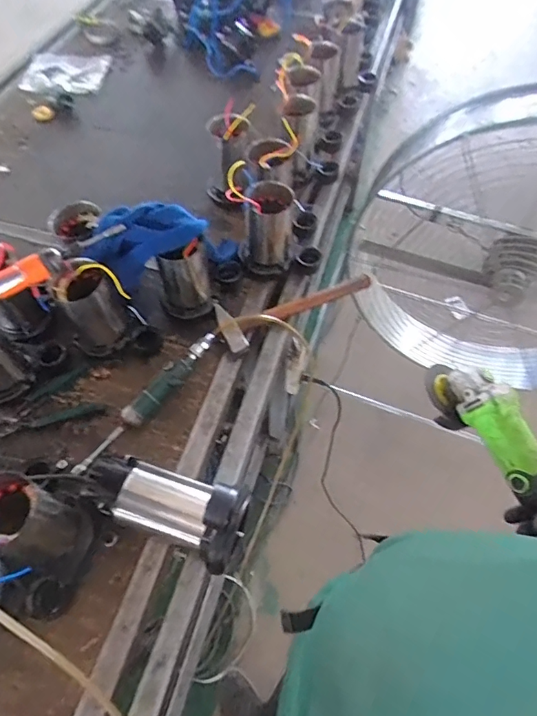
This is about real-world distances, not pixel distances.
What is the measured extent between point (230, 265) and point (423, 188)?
1.725 ft

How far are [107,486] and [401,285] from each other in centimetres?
116.1

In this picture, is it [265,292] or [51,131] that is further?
[51,131]

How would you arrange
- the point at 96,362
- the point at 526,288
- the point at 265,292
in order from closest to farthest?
the point at 96,362 → the point at 265,292 → the point at 526,288

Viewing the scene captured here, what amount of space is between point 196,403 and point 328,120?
0.928 m

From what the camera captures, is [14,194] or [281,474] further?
[281,474]

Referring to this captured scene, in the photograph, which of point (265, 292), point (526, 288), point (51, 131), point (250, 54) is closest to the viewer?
point (265, 292)

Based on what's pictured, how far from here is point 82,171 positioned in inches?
48.54

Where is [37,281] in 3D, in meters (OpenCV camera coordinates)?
(-0.363, -0.119, 0.706)

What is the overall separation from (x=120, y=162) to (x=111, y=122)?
0.498 feet

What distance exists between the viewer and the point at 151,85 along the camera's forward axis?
1404 millimetres

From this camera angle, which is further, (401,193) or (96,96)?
(96,96)

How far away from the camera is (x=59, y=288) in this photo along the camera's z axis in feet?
2.472

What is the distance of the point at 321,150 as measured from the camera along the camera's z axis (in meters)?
1.130

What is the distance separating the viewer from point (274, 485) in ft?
4.916

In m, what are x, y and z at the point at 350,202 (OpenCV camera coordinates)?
(0.395, -0.752, 2.190)

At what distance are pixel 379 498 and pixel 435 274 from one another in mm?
808

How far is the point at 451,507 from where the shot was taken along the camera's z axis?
156.1 centimetres

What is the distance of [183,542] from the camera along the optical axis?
626 mm

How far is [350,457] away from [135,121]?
4.174 feet

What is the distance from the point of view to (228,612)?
1.326 meters

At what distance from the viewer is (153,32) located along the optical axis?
1434mm

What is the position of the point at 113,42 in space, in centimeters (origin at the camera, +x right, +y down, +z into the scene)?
(-51.1, -104.4, 147.9)
